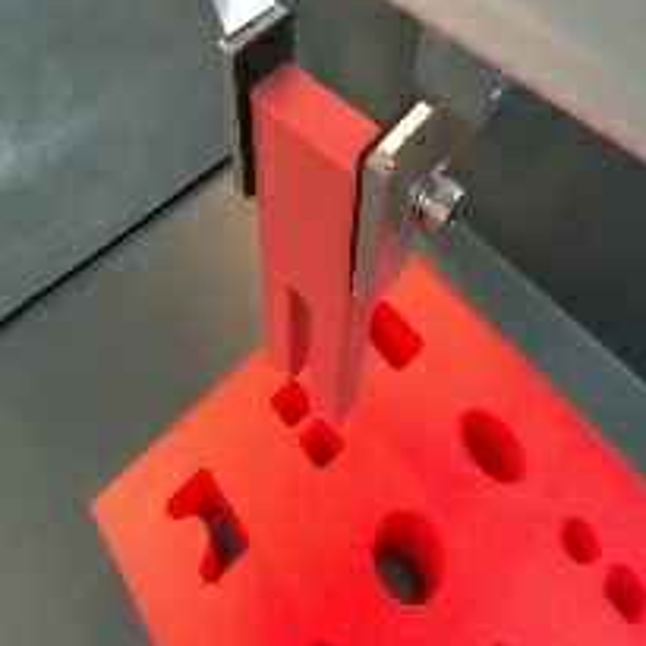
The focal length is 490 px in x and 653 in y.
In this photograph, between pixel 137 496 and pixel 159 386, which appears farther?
pixel 159 386

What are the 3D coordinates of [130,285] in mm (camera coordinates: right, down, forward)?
(-151, -22, 378)

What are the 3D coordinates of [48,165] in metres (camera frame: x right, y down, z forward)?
(-0.213, -0.092, 0.367)

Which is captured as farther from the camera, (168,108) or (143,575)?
(168,108)

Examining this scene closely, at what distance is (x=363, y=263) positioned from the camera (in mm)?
124

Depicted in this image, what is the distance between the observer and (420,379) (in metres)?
0.293

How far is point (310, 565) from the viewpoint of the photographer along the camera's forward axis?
24.2 cm

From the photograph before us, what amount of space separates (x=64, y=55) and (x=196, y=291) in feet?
0.581

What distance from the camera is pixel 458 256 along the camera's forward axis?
40.5 centimetres

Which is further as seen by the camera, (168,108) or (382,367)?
(168,108)

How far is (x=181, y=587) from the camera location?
0.234 meters

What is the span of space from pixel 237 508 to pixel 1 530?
160 mm

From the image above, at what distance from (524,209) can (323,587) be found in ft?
0.857

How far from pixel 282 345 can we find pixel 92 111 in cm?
29.4

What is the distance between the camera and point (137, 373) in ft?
1.123

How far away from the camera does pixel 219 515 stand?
0.297 m

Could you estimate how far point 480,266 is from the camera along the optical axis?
401 mm

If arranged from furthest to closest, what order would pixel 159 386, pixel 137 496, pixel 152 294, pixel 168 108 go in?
pixel 168 108 → pixel 152 294 → pixel 159 386 → pixel 137 496

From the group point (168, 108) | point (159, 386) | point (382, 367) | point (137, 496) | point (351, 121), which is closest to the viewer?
point (351, 121)

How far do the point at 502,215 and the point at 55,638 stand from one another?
0.373 meters

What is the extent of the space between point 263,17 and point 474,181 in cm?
30.6

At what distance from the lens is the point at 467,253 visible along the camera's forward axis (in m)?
0.407

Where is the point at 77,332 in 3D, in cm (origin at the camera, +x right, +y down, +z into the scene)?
(-18.4, 0.5, 35.6)
